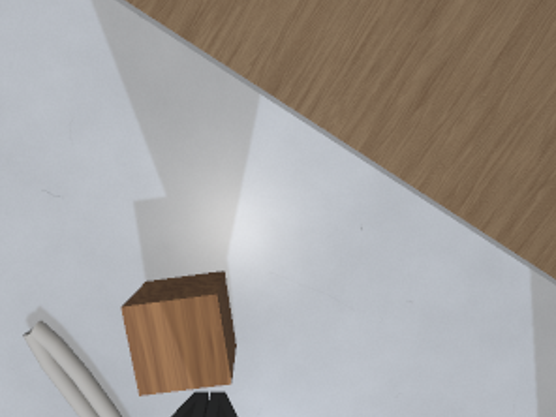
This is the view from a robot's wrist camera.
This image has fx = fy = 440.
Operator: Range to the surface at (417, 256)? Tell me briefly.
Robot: From the viewpoint of this photo, the surface at (417, 256) is 6.5 in away.
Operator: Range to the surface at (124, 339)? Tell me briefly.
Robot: From the viewpoint of this photo, the surface at (124, 339) is 6.4 in away.
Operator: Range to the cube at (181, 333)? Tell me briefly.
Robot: From the viewpoint of this photo, the cube at (181, 333) is 5.2 in away.
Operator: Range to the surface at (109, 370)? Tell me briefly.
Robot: From the viewpoint of this photo, the surface at (109, 370) is 6.4 in away.
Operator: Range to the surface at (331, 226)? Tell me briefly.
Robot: From the viewpoint of this photo, the surface at (331, 226) is 6.4 in away.
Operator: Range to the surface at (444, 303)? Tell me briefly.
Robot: From the viewpoint of this photo, the surface at (444, 303) is 6.5 in away.
